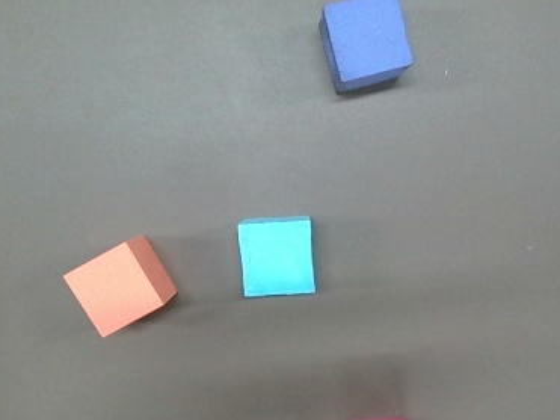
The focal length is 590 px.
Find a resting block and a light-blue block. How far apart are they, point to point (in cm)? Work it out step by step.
Resting block: pixel (123, 284), depth ≈ 47.1 cm
Light-blue block: pixel (273, 243), depth ≈ 47.7 cm
Offset across the image ≈ 12.6 cm
Depth offset = 47.7 − 47.1 = 0.6 cm
Total distance = √(offset across the image² + depth offset²) = √(12.6² + 0.6²) = 12.6 cm
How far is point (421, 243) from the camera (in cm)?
54.4
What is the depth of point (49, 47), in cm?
48.8
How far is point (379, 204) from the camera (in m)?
0.534
